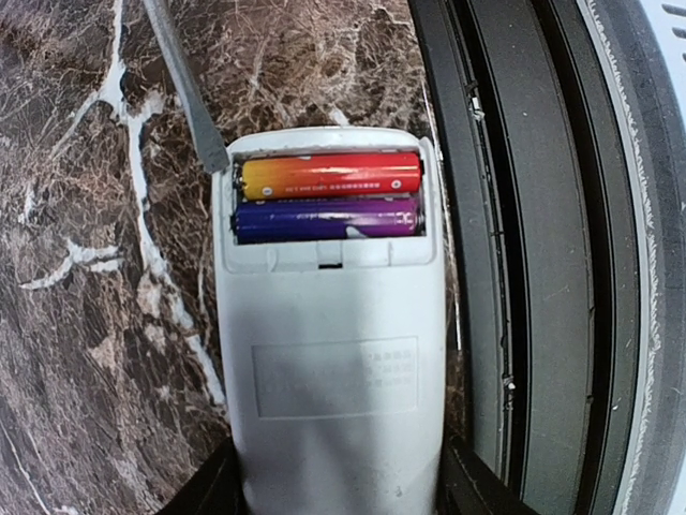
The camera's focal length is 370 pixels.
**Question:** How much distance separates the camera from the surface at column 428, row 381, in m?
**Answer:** 0.081 metres

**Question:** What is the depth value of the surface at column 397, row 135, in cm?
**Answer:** 8.7 centimetres

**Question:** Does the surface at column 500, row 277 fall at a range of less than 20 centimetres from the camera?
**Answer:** yes

